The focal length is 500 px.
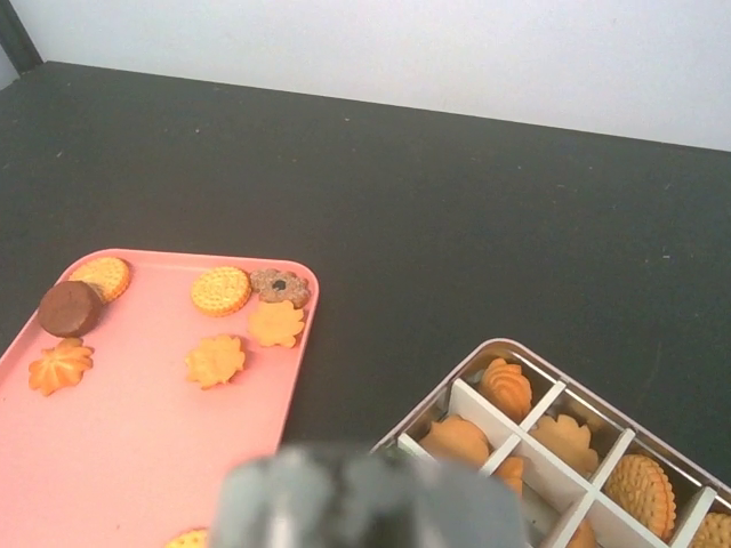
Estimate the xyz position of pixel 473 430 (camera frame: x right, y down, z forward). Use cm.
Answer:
(6.3, 9.1, 28.3)

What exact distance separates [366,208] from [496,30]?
9.79 inches

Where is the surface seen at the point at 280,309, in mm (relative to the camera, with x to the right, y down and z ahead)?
(-64, 27, 377)

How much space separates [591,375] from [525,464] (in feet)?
0.35

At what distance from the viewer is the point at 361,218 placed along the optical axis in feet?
1.52

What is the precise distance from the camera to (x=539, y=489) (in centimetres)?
27.3

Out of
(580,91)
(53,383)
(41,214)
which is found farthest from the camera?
(580,91)

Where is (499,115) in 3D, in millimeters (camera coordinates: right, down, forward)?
(164, -192, 596)

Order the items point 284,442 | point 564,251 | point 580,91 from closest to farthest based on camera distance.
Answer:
point 284,442 → point 564,251 → point 580,91

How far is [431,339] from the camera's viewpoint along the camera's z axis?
0.37 metres

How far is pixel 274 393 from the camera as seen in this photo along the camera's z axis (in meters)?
0.34

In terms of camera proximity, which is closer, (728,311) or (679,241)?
(728,311)

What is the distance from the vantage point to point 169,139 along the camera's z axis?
573 mm

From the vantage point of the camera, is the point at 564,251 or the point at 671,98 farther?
the point at 671,98

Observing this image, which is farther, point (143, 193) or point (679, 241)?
point (143, 193)

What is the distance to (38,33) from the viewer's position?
734 mm

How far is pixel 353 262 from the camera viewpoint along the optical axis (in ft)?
1.40

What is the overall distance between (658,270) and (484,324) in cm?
16.1

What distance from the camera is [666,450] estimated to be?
0.25 metres

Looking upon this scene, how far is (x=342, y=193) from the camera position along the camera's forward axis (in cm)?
49.0

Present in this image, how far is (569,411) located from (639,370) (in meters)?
0.09

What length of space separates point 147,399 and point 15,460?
86 millimetres

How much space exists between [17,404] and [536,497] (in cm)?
35.1
